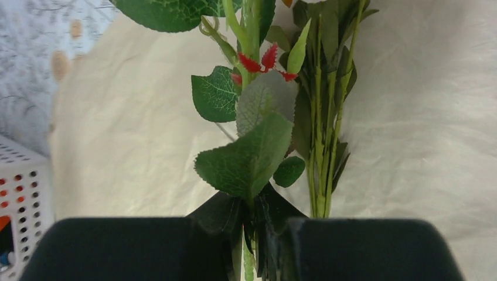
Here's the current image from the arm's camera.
How far does the arm still need to advance before the fingertips are even with the white basket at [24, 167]?
Estimated 93 millimeters.

what's the side-to-side gap from the fingers to the white basket
Something like 277 millimeters to the left.

